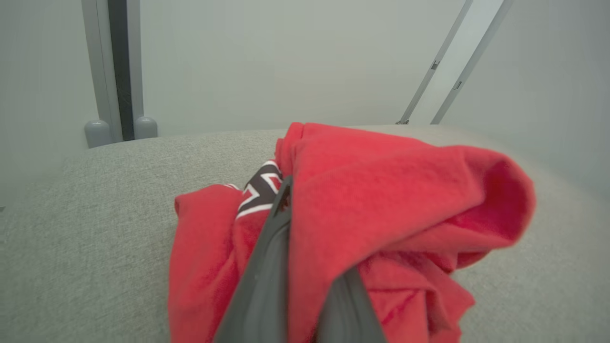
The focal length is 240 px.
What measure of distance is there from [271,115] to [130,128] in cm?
32.8

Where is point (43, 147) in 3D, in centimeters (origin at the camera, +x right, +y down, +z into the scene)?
(-44.6, -3.8, 37.8)

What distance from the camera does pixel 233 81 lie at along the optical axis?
1.722 ft

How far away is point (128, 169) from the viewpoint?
19.9 centimetres

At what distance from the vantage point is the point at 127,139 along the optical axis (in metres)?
0.46

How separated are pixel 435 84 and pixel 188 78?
1.03m

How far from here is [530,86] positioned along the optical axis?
749 millimetres

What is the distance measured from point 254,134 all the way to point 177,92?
273 mm

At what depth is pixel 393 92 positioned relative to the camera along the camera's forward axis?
0.96 metres

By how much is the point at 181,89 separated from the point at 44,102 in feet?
0.70

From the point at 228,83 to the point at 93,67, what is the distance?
237mm

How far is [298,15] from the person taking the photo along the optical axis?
0.52 m

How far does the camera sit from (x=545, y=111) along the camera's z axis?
2.345 ft

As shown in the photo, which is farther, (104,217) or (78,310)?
(104,217)

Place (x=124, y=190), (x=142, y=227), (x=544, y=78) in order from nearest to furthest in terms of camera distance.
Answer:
(x=142, y=227), (x=124, y=190), (x=544, y=78)

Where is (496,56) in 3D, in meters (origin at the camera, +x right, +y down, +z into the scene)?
(0.722, -0.422, 0.838)

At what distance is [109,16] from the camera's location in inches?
13.42

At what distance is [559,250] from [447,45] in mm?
965

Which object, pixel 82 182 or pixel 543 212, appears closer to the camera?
pixel 82 182

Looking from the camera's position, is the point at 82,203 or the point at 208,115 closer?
the point at 82,203

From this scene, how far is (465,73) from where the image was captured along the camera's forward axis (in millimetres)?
931

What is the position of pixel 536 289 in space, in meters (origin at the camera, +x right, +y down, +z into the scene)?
(0.203, 0.104, 0.190)

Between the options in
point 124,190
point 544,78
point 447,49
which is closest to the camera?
point 124,190
